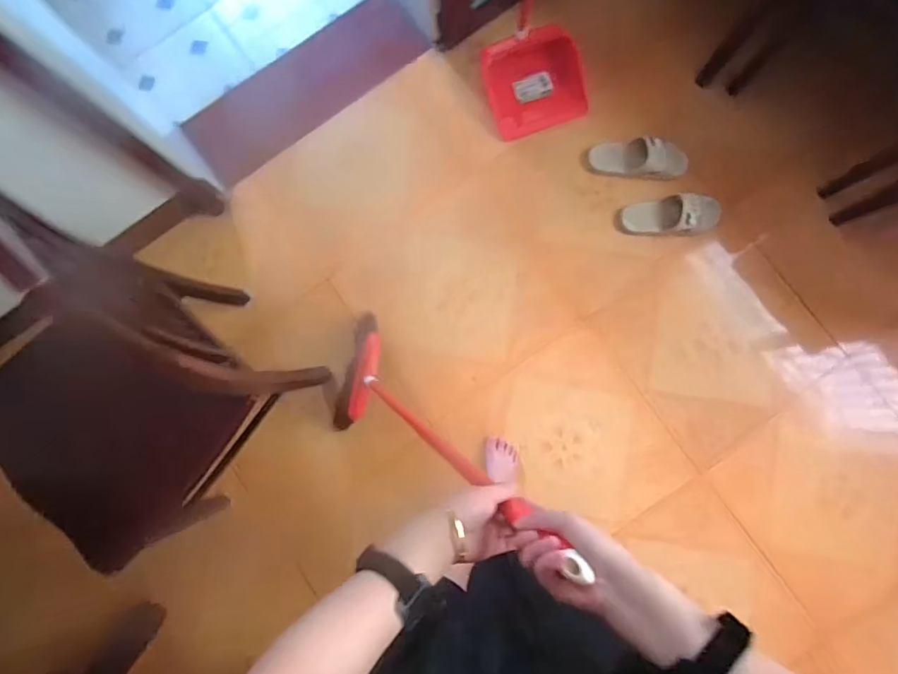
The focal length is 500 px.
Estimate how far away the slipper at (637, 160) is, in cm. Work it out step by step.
Opposite edges: (585, 155), (688, 160)
True span parallel to the image plane ≈ 27.4 cm
Apparent span = √((688 − 585)² + (160 − 155)²) = 103 px
Depth = focal length × true span ÷ apparent span = 500 × 27.4 ÷ 103 = 133.0 cm
